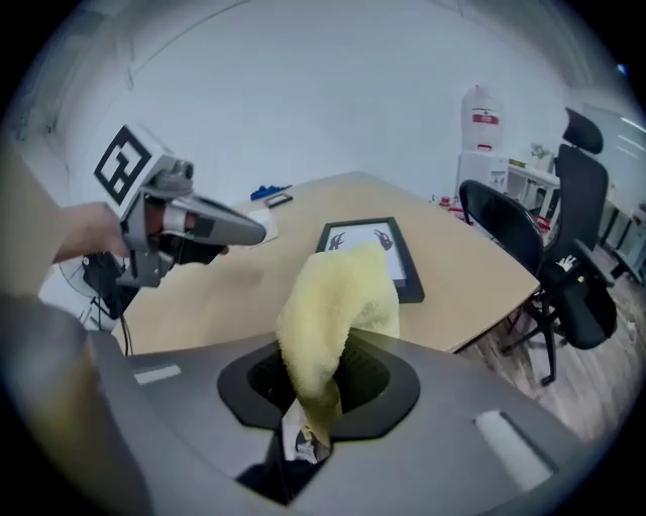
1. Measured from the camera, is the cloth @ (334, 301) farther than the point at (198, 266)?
no
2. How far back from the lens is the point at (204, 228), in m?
Its depth is about 0.123 metres.
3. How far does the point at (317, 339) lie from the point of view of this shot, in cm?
About 7.4 centimetres.
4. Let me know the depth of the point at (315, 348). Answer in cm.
Roughly 7.2 centimetres from the viewpoint.
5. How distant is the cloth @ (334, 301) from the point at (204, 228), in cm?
I'd say 13.5 centimetres.
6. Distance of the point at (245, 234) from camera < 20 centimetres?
yes
